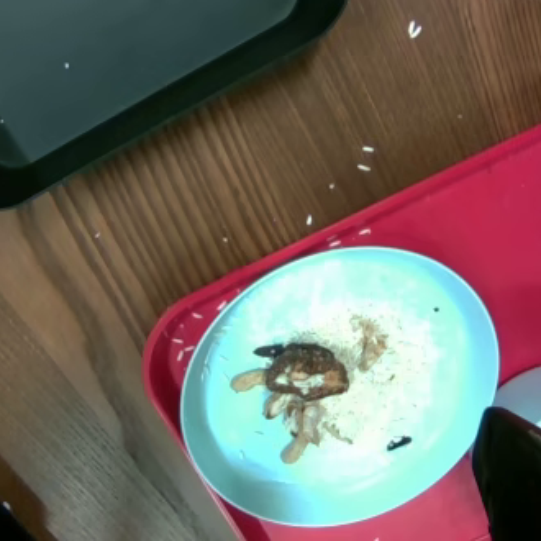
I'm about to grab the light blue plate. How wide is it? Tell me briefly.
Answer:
To fit around the light blue plate, the fingers should spread 18.4 centimetres.
